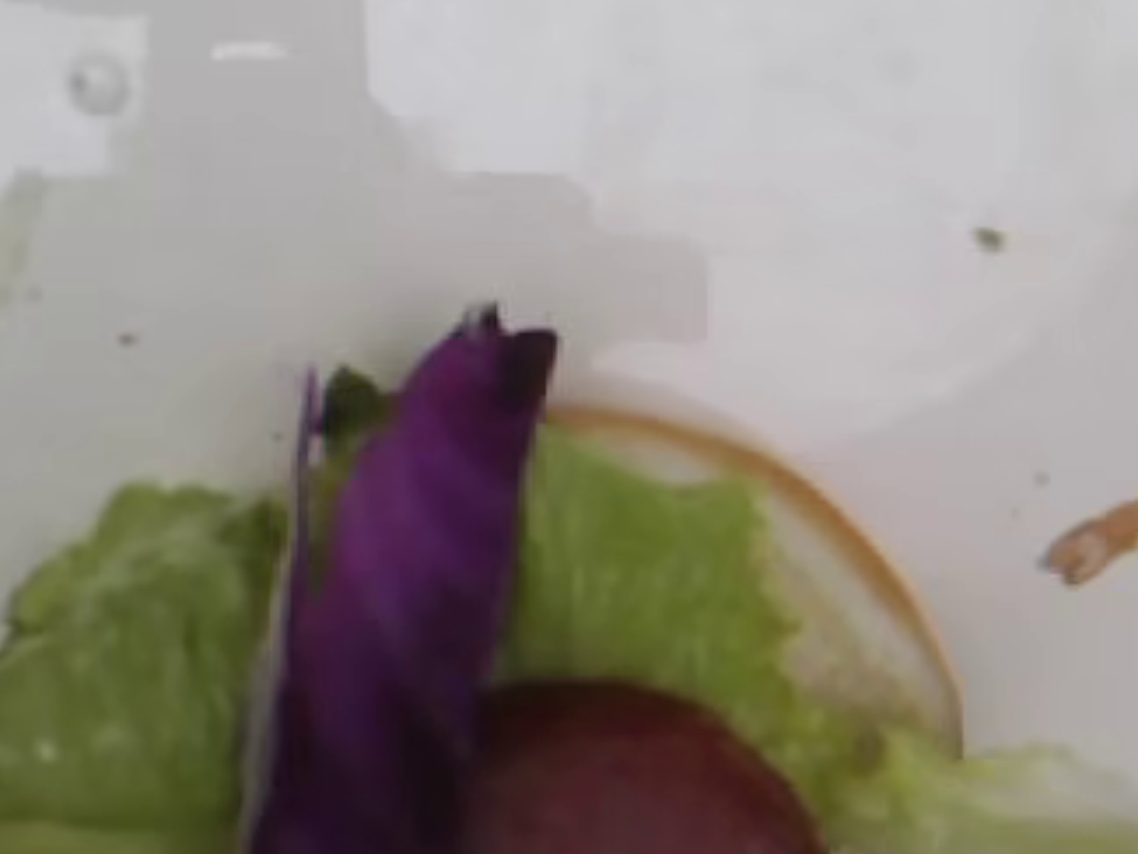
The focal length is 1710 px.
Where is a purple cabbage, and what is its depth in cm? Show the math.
Pixel: (393, 610)
Edges: (265, 741), (466, 771)
Span in pixels = sqrt((466 - 265)^2 + (771 - 741)^2) = 203 px
Physical span ≈ 1.9 cm
Distance = focal length * physical span / span in pixels = 1710 * 1.9 / 203 = 16.0 cm
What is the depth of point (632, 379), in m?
0.18
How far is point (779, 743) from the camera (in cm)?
17.3
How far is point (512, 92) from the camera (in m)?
0.17
